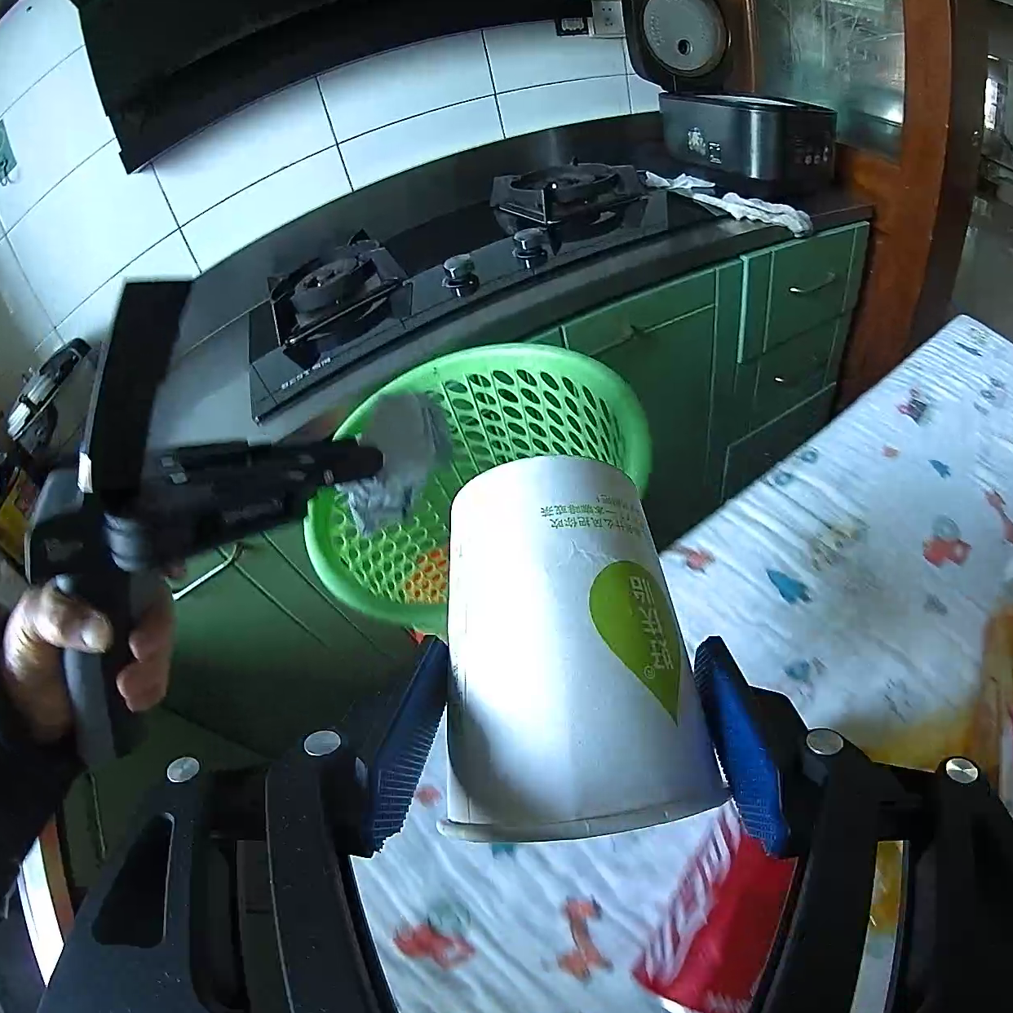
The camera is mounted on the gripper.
**Question:** If two balls were rolled at equal speed straight from the camera, one to the white paper cup at 563,650 and one to the gas stove at 457,283, which object would be hit later, the white paper cup at 563,650 or the gas stove at 457,283?
Options: the white paper cup | the gas stove
**Answer:** the gas stove

**Question:** If the gas stove at 457,283 were put where the white paper cup at 563,650 is and the white paper cup at 563,650 where the gas stove at 457,283 is, would the white paper cup at 563,650 be moving toward the camera?
Options: no | yes
**Answer:** no

